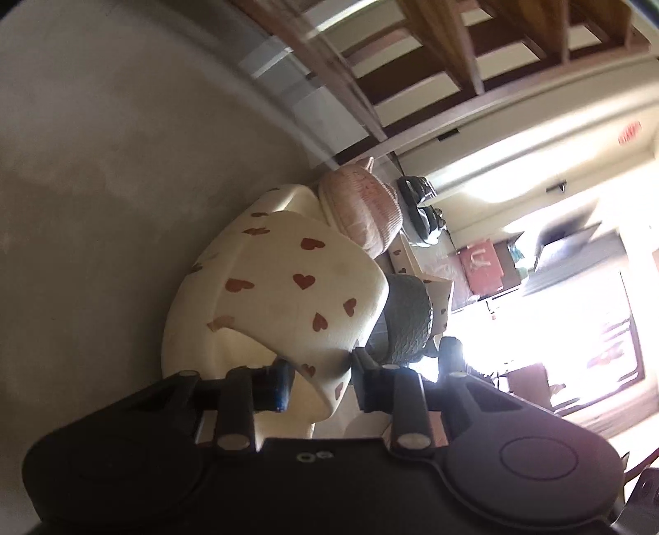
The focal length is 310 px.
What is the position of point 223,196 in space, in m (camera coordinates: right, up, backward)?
(-0.086, 0.069, -0.234)

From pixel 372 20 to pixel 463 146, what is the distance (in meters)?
0.692

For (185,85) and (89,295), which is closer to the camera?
(89,295)

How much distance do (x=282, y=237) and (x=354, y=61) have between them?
24.50 inches

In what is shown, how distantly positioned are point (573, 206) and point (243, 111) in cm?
260.4

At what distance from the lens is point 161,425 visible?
6.4 centimetres

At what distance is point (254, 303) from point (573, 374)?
4.185 m

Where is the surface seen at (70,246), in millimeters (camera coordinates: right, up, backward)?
(-132, 17, -114)

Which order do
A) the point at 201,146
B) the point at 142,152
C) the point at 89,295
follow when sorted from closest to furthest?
the point at 89,295 < the point at 142,152 < the point at 201,146

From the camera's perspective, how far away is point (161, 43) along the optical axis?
0.704 ft

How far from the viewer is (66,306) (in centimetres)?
10.5

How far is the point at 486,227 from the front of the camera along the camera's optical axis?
202.4cm

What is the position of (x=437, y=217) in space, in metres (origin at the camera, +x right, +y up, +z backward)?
(0.370, 0.212, -0.984)

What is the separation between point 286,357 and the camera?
4.97 inches

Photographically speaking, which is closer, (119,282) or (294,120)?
(119,282)

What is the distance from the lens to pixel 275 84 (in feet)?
1.399

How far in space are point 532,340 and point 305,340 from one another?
13.037 feet

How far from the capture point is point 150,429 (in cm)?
6.1

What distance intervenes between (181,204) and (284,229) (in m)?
0.090

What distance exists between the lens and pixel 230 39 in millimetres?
353

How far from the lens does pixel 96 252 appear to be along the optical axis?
12.8 centimetres

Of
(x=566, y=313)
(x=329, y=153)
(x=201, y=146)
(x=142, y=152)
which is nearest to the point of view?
(x=142, y=152)

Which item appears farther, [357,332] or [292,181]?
[292,181]
